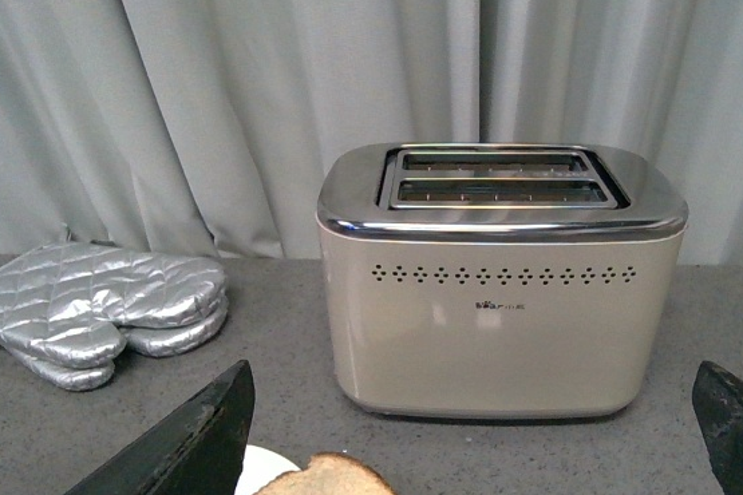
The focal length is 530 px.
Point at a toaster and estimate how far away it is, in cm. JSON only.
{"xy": [497, 274], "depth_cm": 33.7}
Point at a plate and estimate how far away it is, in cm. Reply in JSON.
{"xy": [263, 463], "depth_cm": 37.0}
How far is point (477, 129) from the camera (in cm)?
57.7
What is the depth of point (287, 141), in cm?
59.5
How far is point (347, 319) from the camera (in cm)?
37.5
